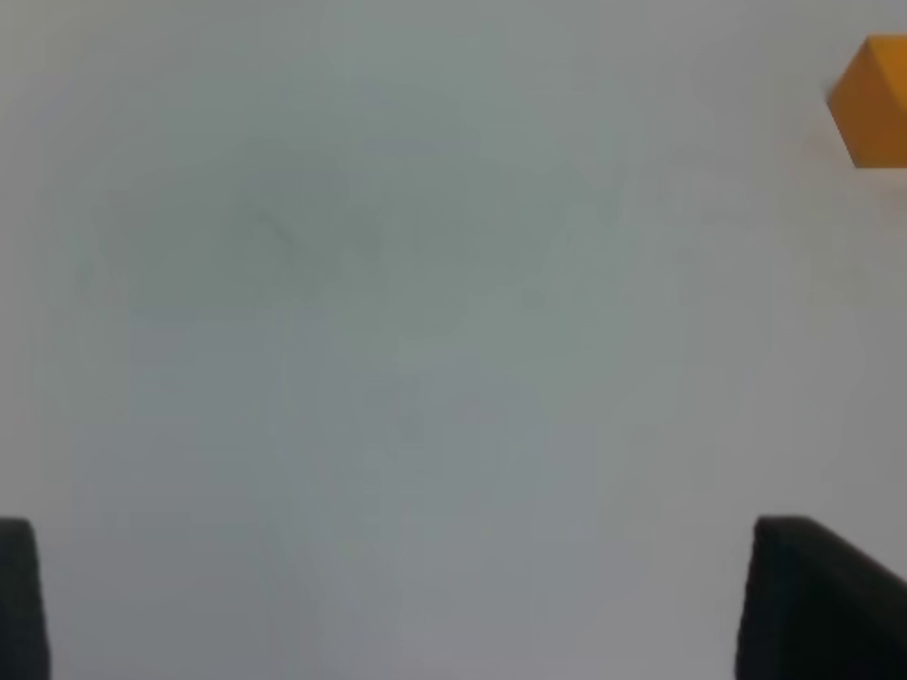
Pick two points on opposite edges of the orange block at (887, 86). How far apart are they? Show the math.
Real span ≈ 5.2 cm
Edges: (887, 35), (887, 167)
Apparent span = 167 - 35 = 132 px
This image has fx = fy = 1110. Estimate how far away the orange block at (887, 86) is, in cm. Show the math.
Depth = focal length · real span / apparent span = 1110 · 5.2 / 132 = 43.7 cm
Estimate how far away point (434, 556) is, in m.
0.331
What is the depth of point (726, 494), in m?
0.353
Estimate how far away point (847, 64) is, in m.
0.484
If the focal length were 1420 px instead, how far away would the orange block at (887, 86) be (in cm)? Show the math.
Depth = focal length · real span / apparent span = 1420 · 5.2 / 132 = 55.9 cm
